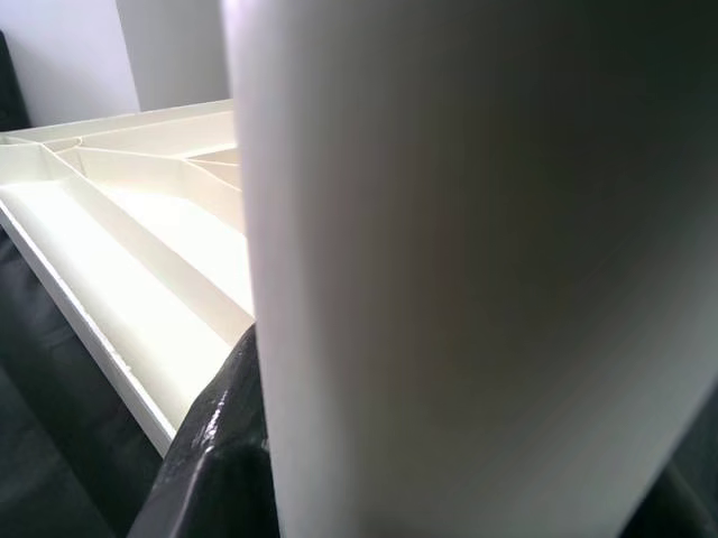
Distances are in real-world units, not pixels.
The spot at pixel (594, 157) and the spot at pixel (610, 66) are 0.8 centimeters apart.
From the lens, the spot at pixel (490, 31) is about 4.1 centimeters away.
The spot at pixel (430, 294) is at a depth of 5.1 centimeters.
